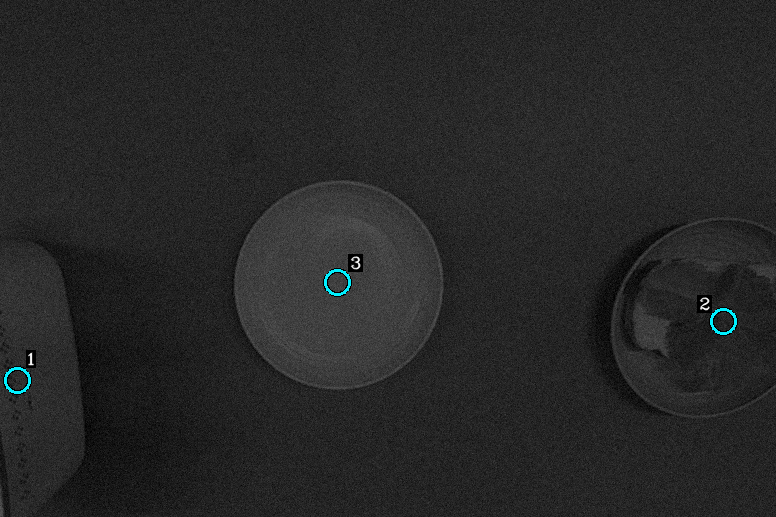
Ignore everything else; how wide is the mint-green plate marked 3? approximately 20 cm
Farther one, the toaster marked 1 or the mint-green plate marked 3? the mint-green plate
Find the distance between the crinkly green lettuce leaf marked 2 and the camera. approximately 54 cm
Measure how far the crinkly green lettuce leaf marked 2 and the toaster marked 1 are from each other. approximately 63 cm
